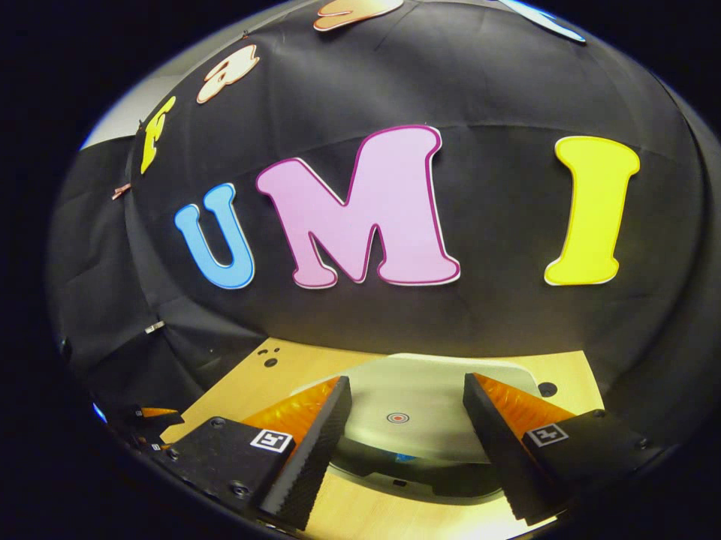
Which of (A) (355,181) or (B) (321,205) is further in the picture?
(B) (321,205)

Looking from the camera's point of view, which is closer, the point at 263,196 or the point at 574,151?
the point at 574,151

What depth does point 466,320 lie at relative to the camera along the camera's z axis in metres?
0.434

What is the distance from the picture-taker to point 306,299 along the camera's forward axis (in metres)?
0.570

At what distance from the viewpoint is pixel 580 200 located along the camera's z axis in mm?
222

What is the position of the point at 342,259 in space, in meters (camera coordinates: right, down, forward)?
(-0.033, -0.021, 0.446)

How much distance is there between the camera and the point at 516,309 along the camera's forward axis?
0.375 metres

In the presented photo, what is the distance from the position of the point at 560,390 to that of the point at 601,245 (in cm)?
37.4

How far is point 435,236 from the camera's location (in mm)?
353

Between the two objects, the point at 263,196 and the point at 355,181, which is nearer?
the point at 355,181

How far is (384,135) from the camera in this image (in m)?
0.301

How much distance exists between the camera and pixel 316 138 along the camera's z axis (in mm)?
342

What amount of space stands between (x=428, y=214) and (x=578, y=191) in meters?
0.235

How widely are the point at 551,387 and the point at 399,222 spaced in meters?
0.525

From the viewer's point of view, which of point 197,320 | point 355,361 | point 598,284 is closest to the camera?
point 598,284

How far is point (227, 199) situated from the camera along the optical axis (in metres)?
0.465

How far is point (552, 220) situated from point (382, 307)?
366mm

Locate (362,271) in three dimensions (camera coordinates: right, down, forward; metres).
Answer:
(0.003, 0.004, 0.447)

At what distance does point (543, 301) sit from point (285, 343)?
33.45 inches

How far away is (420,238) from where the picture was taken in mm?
365

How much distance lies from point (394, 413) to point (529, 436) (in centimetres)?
9.7

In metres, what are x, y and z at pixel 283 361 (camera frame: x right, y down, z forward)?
(-0.276, 0.346, 0.755)

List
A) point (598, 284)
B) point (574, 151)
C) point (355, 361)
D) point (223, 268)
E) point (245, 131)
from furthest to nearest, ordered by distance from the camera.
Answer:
1. point (355, 361)
2. point (223, 268)
3. point (245, 131)
4. point (598, 284)
5. point (574, 151)
